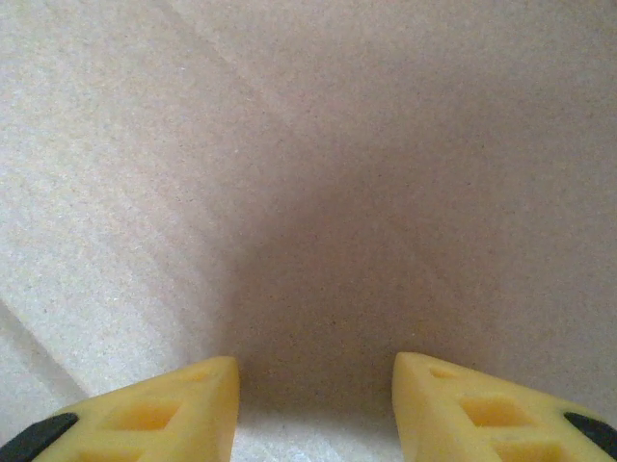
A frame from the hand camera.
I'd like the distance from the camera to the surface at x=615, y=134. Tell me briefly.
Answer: Close to 8.4 centimetres.
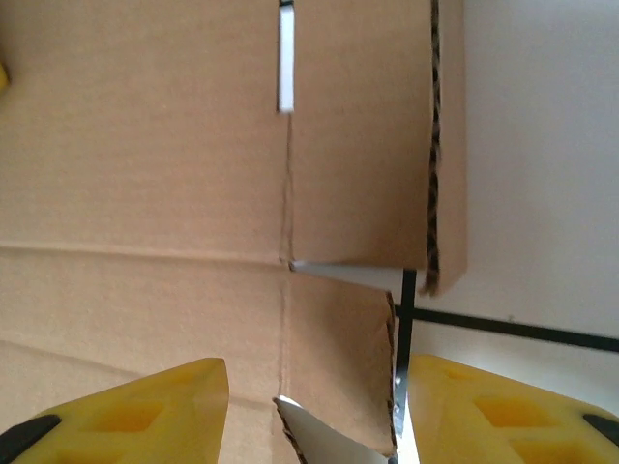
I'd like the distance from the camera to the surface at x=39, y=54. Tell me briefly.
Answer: Close to 18.5 centimetres.
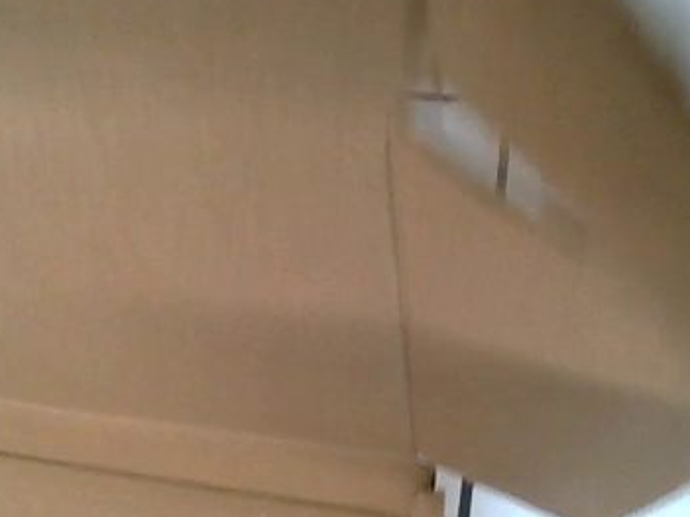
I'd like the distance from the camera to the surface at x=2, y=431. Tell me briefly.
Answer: Close to 25.4 centimetres.
